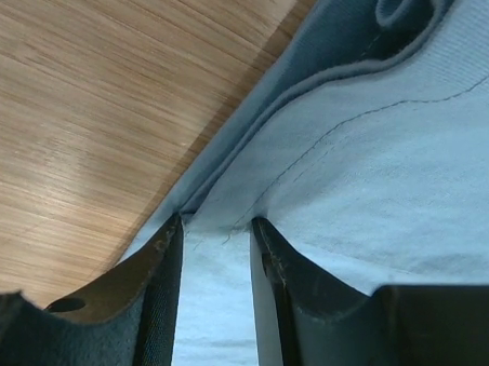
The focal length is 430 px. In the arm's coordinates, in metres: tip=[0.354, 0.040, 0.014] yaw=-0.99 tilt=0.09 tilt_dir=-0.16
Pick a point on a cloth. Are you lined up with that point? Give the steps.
Cloth: at (401, 144)
Going straight down, the gripper lands at: (218, 223)
Gap right in the image ≈ 0.053 m
Gap up in the image ≈ 0.038 m
Image right, in the arm's axes = (cos(yaw), sin(yaw)) = (cos(-0.99), sin(-0.99)) = (0.549, -0.836)
Image up, in the arm's axes = (-sin(yaw), cos(yaw)) = (0.836, 0.549)
Move = gap right × image right + gap up × image up = 0.053 × (0.549, -0.836) + 0.038 × (0.836, 0.549) = (0.061, -0.023) m
Target = tip + move = (0.354, 0.040) + (0.061, -0.023) = (0.415, 0.017) m
Length of the move = √(0.061² + (-0.023)²) = 0.065 m
Lined up (within 0.02 m)? 0.065 ≥ 0.02, so no
